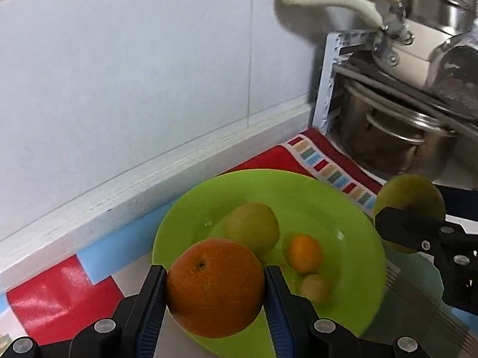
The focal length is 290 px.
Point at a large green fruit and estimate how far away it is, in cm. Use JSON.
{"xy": [252, 224], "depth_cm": 23.8}
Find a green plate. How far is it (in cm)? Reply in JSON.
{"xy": [306, 205], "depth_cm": 30.1}
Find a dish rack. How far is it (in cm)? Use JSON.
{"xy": [347, 48], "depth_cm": 33.3}
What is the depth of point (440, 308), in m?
0.206
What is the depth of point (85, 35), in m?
0.170
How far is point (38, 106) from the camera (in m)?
0.176
